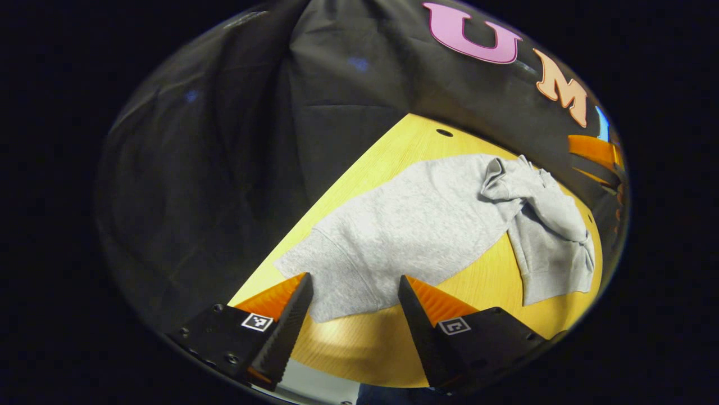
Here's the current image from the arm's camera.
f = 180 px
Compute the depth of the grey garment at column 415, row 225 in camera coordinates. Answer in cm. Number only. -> 20.7
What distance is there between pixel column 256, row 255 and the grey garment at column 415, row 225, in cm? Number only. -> 57.7
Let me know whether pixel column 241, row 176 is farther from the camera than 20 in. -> no
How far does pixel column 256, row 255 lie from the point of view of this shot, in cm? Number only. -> 54.7
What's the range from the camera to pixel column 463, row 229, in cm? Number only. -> 20.1
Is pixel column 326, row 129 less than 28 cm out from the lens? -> no
